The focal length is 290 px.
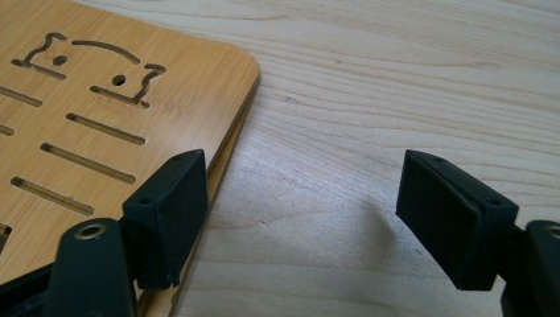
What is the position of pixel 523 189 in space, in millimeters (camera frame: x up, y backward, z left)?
(-13, -116, -99)

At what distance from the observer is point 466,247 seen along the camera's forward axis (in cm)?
6.6

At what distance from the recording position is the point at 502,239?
63 millimetres

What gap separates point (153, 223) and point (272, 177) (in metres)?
0.059

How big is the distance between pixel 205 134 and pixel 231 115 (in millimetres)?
14

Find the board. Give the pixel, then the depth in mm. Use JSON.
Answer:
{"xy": [99, 112], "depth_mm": 120}

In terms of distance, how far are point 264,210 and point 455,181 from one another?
0.212 feet

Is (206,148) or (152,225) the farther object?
(206,148)

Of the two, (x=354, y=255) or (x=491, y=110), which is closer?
(x=354, y=255)

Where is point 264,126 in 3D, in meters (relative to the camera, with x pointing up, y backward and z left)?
(0.014, -0.127, 0.006)

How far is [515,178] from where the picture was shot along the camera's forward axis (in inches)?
4.63

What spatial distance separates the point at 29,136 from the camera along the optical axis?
0.115 m

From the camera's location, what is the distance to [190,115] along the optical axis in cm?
12.1

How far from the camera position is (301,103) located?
0.133 metres

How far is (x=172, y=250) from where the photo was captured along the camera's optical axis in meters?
0.069

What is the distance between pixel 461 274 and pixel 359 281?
0.039m

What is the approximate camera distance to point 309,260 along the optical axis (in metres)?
0.103

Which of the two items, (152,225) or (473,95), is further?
(473,95)
